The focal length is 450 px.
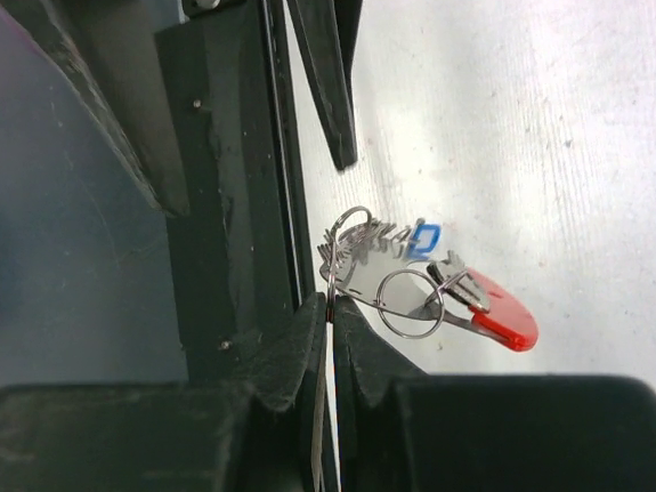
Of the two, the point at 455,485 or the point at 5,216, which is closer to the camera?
the point at 455,485

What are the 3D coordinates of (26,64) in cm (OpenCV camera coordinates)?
(-36.3, -21.8, 54.3)

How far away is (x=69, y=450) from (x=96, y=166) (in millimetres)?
545

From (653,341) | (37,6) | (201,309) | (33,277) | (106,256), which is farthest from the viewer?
(33,277)

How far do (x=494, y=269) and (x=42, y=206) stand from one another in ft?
1.682

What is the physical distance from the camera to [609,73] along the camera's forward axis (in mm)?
326

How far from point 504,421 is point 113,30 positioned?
0.127 m

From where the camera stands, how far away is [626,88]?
0.322 metres

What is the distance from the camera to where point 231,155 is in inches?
17.49

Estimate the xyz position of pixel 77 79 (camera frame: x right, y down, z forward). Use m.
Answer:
(-0.057, -0.038, 0.102)

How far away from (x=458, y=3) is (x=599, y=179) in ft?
0.594

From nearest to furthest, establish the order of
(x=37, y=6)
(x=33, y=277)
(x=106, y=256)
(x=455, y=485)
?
(x=455, y=485) → (x=37, y=6) → (x=106, y=256) → (x=33, y=277)

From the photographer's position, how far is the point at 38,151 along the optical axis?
0.540 meters

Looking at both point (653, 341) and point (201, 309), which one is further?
point (201, 309)

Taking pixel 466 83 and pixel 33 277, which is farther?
pixel 33 277

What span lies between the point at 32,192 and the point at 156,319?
233 millimetres

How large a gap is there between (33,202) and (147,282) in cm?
19.4

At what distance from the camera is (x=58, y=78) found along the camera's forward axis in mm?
525

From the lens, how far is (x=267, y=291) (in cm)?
43.4

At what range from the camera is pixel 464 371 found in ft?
1.209

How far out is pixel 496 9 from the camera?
13.90 inches

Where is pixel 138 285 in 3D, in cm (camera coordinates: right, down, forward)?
(-20.6, 4.4, 49.1)

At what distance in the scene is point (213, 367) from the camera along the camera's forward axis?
18.04 inches
